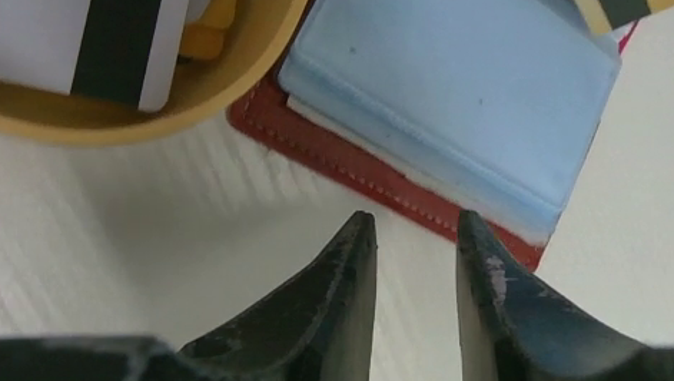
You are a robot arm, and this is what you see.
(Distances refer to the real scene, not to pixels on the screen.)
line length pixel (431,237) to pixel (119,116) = 0.09 m.
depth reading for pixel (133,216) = 0.15 m.
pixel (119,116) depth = 0.13 m.
